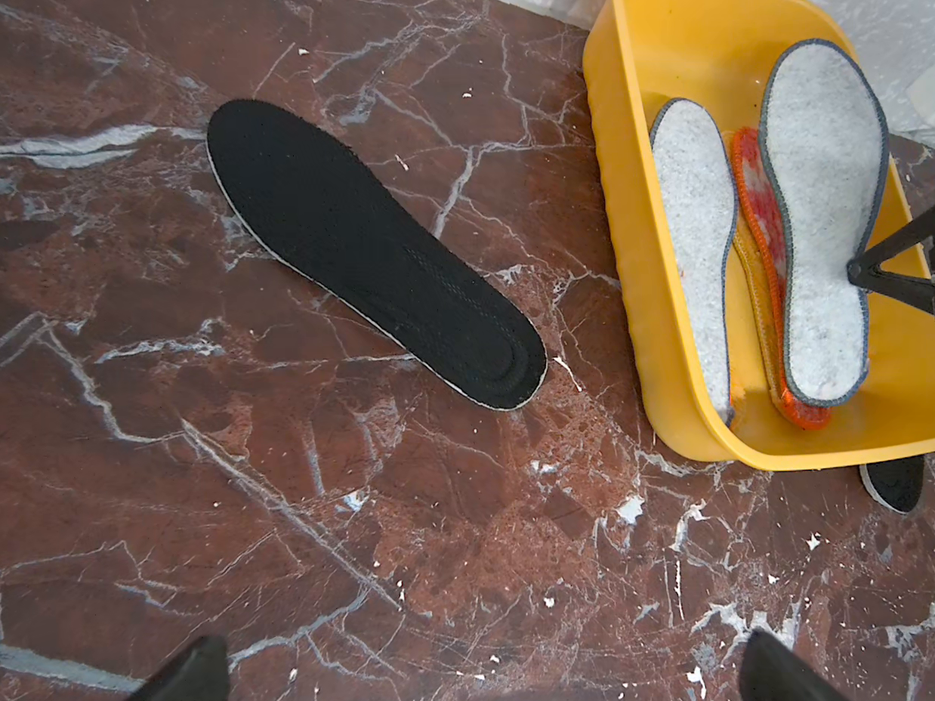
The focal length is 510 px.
1. To swap the black insole at 371,252 and the grey insole at 820,221, which way should someone at the camera slide the grey insole at 820,221, left or right?
left
2. If the grey insole at 820,221 were nudged slightly rightward in the image, would it get farther sideways from the black insole at 371,252?
yes
